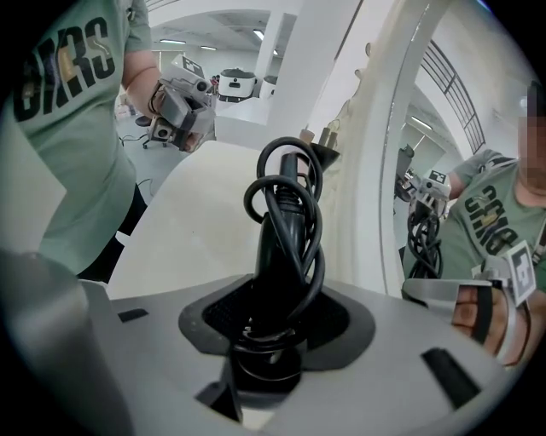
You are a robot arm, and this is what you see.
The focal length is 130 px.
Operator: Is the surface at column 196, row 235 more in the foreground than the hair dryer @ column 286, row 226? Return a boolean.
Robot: false
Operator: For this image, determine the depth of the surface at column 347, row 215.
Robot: around 14 cm
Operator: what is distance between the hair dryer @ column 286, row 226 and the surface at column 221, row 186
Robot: around 30 cm
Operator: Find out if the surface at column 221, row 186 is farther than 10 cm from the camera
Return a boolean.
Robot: true
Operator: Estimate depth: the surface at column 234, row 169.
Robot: around 38 cm
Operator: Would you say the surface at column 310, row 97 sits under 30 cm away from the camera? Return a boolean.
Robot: false
